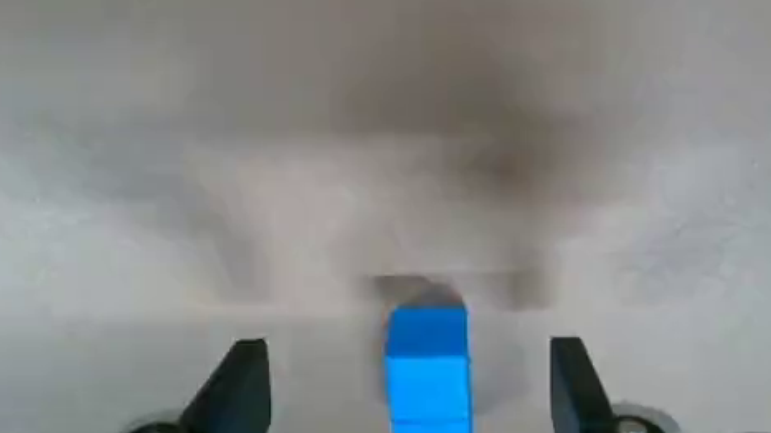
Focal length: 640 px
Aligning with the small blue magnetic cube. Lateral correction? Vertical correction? 0.003 meters to the right / 0.005 meters down.
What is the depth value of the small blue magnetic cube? 0.148 meters.
